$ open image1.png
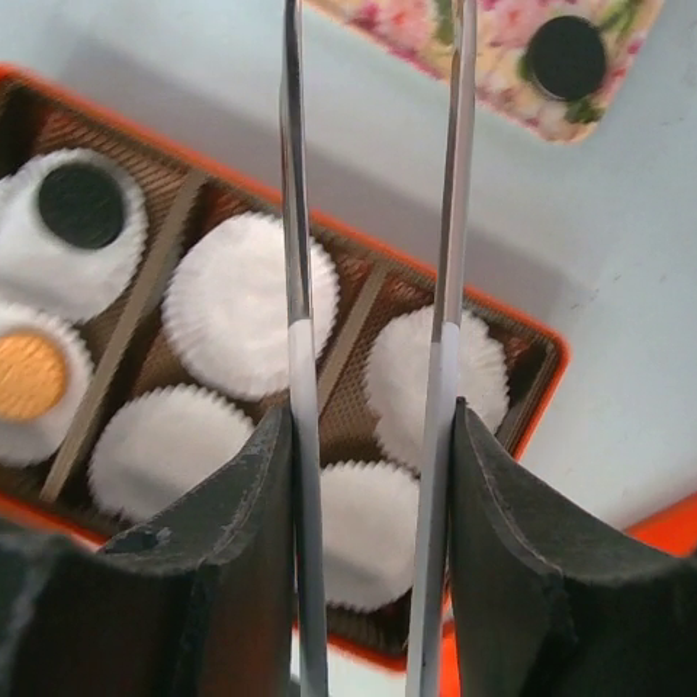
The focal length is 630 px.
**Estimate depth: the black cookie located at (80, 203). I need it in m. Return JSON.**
{"result_m": 0.338}

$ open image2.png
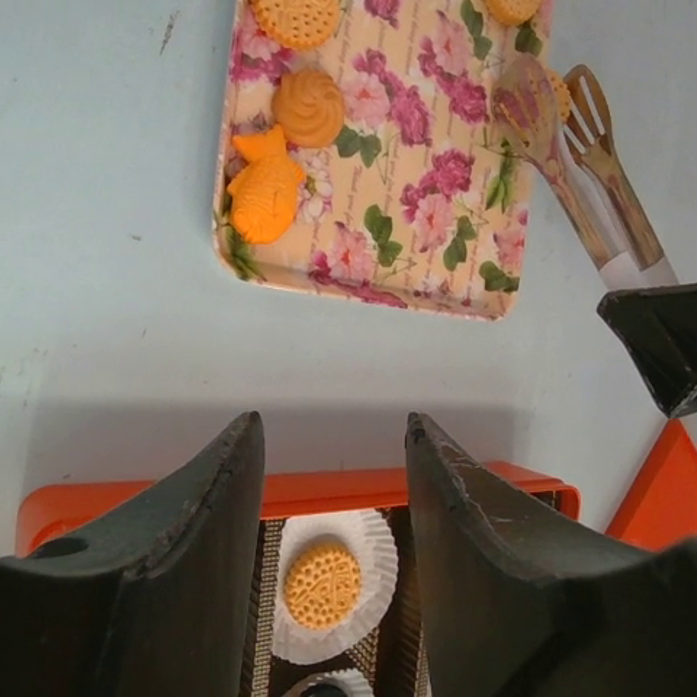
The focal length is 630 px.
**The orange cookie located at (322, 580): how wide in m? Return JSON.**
{"result_m": 0.046}

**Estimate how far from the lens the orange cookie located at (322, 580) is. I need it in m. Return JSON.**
{"result_m": 0.353}

